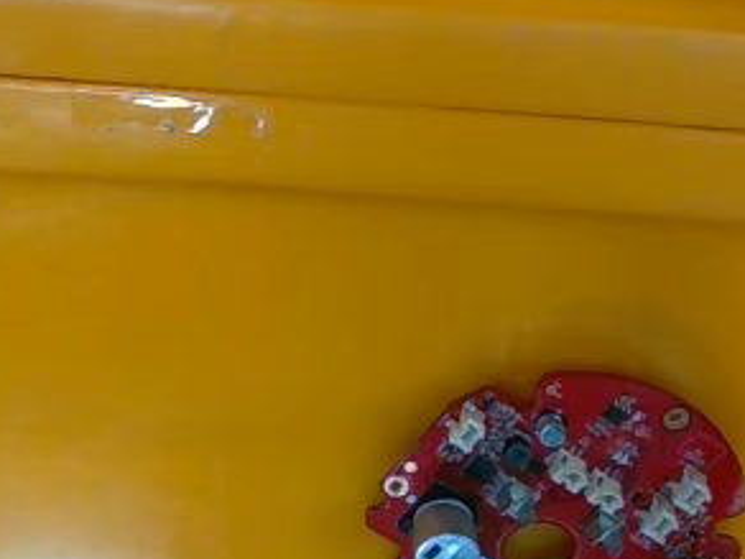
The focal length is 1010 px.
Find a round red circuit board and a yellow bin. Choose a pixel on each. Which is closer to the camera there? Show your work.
Round red circuit board: pixel (626, 478), depth ~ 24.5 cm
Yellow bin: pixel (93, 103), depth ~ 15.9 cm
Comparison: 15.9 < 24.5
Answer: yellow bin
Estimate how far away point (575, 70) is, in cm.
15.9
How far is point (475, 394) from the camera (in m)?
0.240
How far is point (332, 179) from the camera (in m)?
0.165
